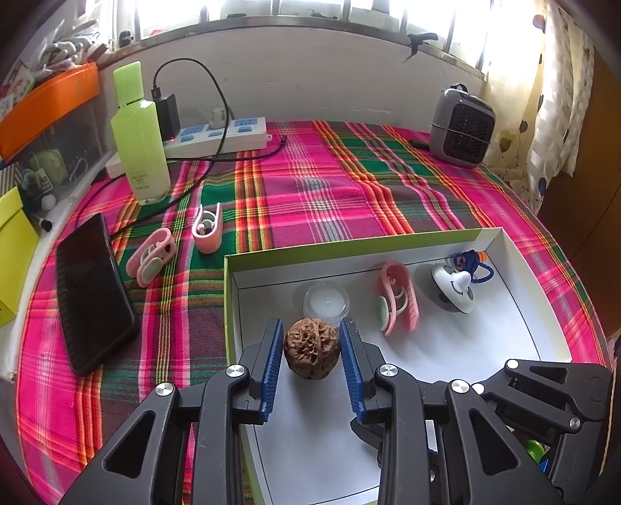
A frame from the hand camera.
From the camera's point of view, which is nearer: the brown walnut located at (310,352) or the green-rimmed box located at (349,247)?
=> the brown walnut
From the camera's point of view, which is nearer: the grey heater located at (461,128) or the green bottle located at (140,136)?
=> the green bottle
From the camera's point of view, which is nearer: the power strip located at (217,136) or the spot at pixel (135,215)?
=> the spot at pixel (135,215)
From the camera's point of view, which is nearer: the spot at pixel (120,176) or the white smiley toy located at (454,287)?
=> the white smiley toy located at (454,287)
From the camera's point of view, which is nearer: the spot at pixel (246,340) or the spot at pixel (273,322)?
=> the spot at pixel (273,322)
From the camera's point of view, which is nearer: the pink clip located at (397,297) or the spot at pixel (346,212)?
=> the pink clip located at (397,297)
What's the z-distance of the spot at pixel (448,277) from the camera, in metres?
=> 0.148 m
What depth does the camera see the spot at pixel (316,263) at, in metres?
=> 0.152 m
